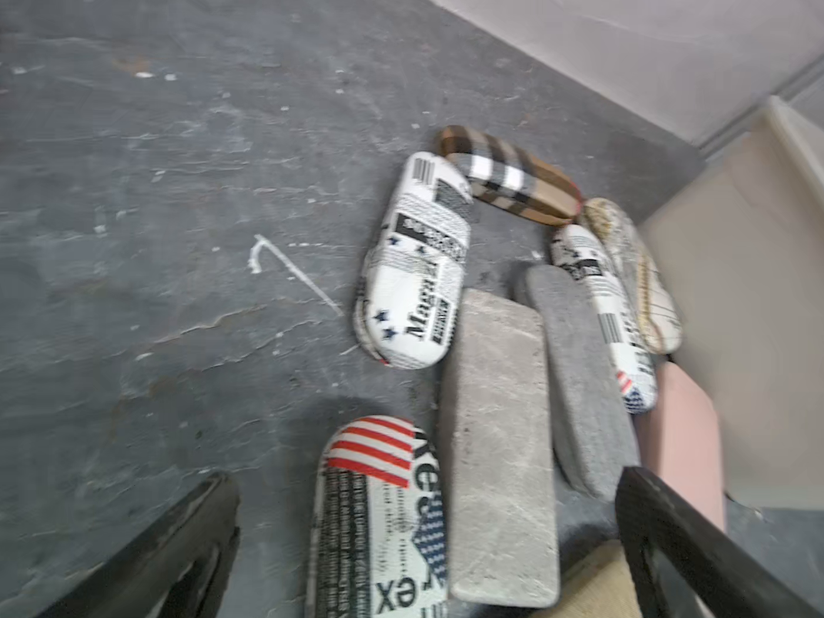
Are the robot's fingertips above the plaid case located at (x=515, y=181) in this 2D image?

No.

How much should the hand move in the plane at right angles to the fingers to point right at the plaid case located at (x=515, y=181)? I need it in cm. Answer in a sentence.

Jog 7 centimeters to the right and 0 centimeters up.

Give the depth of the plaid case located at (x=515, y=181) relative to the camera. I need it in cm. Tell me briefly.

Looks like 34 centimeters.

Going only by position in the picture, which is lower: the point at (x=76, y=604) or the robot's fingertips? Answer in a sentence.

In the picture, the point at (x=76, y=604) appears lower than the robot's fingertips.

